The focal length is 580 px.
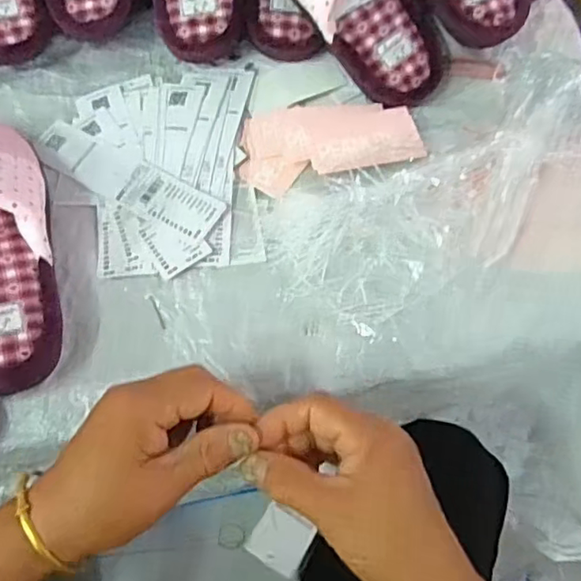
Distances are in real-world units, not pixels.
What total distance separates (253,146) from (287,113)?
0.049 m

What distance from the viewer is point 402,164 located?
1.529 ft

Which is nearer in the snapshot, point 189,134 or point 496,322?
point 496,322

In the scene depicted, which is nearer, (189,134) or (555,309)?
(555,309)

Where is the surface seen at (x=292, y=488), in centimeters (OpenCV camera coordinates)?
(0.0, 10.5, 31.2)

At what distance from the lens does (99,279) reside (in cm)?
44.6

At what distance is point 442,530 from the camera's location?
314mm

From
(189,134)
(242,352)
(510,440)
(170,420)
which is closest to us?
(170,420)

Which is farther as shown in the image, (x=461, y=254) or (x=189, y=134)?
(x=189, y=134)

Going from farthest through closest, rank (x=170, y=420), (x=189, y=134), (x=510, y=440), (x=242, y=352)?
(x=510, y=440) → (x=189, y=134) → (x=242, y=352) → (x=170, y=420)

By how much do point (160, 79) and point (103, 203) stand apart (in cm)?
14.3

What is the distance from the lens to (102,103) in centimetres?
51.7

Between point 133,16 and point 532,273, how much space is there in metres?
0.440

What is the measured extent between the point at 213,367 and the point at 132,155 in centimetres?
20.4

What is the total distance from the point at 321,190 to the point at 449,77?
185 mm

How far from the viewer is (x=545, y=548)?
708 mm

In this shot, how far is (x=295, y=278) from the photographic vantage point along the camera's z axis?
1.467ft

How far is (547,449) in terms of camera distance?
25.53 inches

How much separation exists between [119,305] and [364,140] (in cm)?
24.5

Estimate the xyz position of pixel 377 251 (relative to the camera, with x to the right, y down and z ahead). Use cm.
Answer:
(6.4, -3.0, 44.6)

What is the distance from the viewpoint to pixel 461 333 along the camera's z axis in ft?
1.427

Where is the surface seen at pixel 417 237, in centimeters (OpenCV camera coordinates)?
(9.4, -4.0, 44.5)

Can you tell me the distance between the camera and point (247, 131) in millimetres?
507
